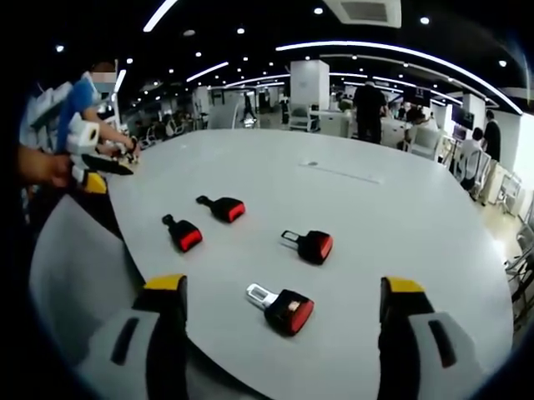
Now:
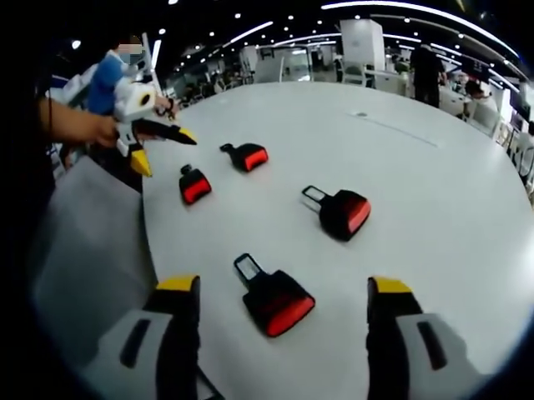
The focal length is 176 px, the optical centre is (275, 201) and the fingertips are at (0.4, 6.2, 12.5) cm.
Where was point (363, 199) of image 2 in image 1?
[327, 235]
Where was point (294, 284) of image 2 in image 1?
[299, 295]
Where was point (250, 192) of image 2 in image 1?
[236, 239]
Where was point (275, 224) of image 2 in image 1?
[266, 261]
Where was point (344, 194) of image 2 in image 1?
[313, 234]
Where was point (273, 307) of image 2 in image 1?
[289, 311]
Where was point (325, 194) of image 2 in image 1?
[299, 235]
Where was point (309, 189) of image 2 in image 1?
[286, 233]
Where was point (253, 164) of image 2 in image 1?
[234, 216]
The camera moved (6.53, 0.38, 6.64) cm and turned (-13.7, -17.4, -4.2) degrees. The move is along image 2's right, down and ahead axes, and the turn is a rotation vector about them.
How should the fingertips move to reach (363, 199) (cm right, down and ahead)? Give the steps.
Same point in image 1: (327, 235)
Lens distortion: too large to triangulate
Depth by eye ≈ 17.8 cm
Right of the camera ≈ 9.7 cm
Down from the camera ≈ -0.3 cm
From the fingertips = (right, down, depth) − fingertips = (9.7, -0.3, 17.8) − (0.4, 6.2, 12.5) = (9.3, -6.5, 5.3) cm
Between the fingers? no
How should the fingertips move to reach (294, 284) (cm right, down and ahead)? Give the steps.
Same point in image 1: (299, 295)
Lens distortion: large, but it has little effect on this depth
Corrected for the turn = (299, 295) rotated by (13.7, 17.4, 4.2) degrees = (347, 255)
Shift in x = 347 − 294 = 53 px
Pixels from centre = 347 − 275 = 72 px
Depth = (focal length × move right − pixels from centre × move ahead) ÷ shift = (176 × 6.53 − 72 × 6.64) ÷ 53 = (1149.28 − 478.08) ÷ 53 = 671.2 ÷ 53 = 12.7 cm
Right of the camera ≈ 1.5 cm
Down from the camera ≈ 6.5 cm
From the fingertips = (right, down, depth) − fingertips = (1.5, 6.5, 12.7) − (0.4, 6.2, 12.5) = (1.1, 0.3, 0.2) cm
Between the fingers? yes
